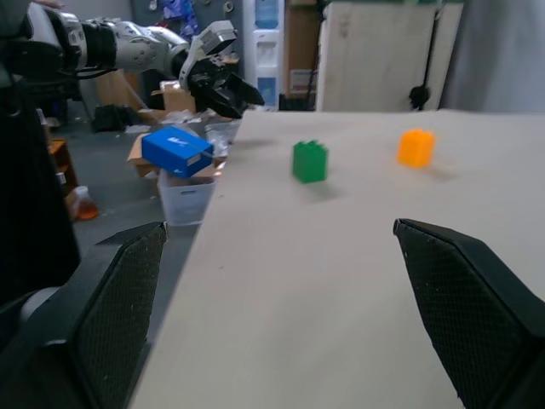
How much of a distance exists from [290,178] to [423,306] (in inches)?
13.17

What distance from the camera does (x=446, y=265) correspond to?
0.252 ft

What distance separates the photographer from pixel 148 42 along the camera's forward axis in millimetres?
468

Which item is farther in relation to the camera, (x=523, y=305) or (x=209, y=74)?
(x=209, y=74)

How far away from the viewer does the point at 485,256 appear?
0.072 m

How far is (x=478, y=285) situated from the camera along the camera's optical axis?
0.218ft

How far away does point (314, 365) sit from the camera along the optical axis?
18.1 centimetres

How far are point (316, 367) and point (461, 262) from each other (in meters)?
0.132

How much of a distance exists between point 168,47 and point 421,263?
0.505m

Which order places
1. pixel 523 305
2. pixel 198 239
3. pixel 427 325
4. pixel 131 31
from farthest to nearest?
pixel 131 31
pixel 198 239
pixel 427 325
pixel 523 305

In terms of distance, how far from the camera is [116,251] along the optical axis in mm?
74

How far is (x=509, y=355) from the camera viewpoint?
59 millimetres

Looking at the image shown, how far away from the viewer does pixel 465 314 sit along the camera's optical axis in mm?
69

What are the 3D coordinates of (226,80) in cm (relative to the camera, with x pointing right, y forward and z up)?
(-6.4, 50.5, 18.6)

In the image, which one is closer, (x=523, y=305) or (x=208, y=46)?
(x=523, y=305)

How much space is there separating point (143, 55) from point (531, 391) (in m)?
0.526

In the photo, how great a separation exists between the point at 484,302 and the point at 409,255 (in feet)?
0.111

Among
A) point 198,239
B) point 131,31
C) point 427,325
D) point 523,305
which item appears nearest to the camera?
point 523,305

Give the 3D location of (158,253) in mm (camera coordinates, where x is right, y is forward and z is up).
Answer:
(-32, 98, -14)

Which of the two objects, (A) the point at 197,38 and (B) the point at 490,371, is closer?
(B) the point at 490,371

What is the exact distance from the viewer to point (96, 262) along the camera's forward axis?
72mm

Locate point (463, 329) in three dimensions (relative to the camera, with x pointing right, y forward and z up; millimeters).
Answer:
(41, 70, -26)

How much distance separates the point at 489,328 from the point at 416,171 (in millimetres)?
403
